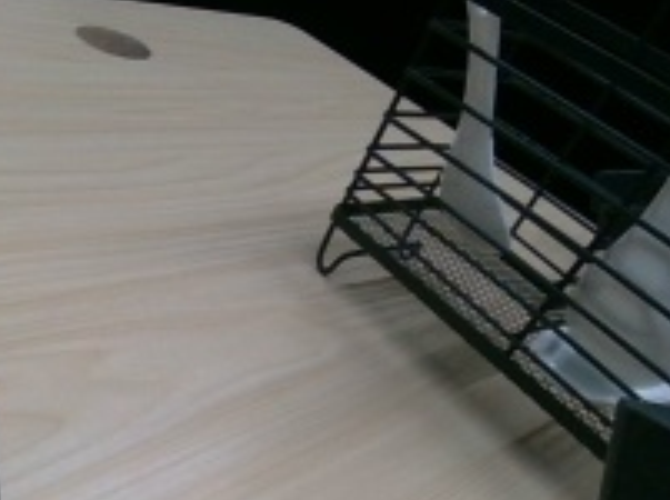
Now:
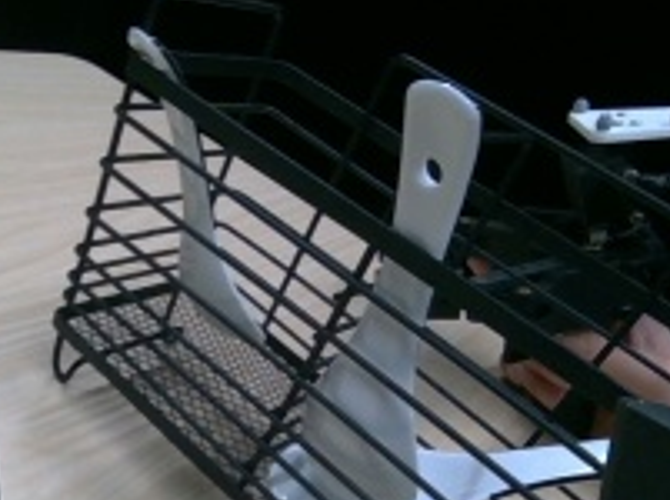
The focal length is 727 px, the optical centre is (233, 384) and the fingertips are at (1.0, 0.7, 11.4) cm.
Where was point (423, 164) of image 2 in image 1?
out of view
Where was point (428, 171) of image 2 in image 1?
out of view
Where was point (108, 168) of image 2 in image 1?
[398, 82]
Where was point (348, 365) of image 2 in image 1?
[639, 236]
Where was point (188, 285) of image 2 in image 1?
[445, 199]
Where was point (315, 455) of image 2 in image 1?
[593, 321]
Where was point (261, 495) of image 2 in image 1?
[529, 362]
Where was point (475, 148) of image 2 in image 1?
out of view
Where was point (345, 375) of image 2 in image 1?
[633, 247]
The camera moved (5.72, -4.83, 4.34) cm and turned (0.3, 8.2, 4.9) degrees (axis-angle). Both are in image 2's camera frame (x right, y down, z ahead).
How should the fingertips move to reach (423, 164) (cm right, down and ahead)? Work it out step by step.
Same point in image 1: out of view, so can't triangulate
Depth ≈ 15.9 cm
Right of the camera = (x − centre x) × depth ÷ focal length = (423 − 233) × 15.9 ÷ 727 = 4.2 cm
Down from the camera = (y − centre y) × depth ÷ focal length = (164 − 384) × 15.9 ÷ 727 = -4.8 cm
Offset = (right, down, depth) − fingertips = (4.2, -4.8, 15.9) − (1.0, 0.7, 11.4) = (3.2, -5.5, 4.5) cm
Would the fingertips close on that exact spot? no
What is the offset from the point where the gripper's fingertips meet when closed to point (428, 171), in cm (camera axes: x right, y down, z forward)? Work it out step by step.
Same point in image 1: out of view, so can't triangulate
Depth ≈ 16.3 cm
Right of the camera = (x − centre x) × depth ÷ focal length = (428 − 233) × 16.3 ÷ 727 = 4.4 cm
Down from the camera = (y − centre y) × depth ÷ focal length = (171 − 384) × 16.3 ÷ 727 = -4.8 cm
Offset = (right, down, depth) − fingertips = (4.4, -4.8, 16.3) − (1.0, 0.7, 11.4) = (3.4, -5.5, 4.9) cm
Would the fingertips close on that exact spot? no
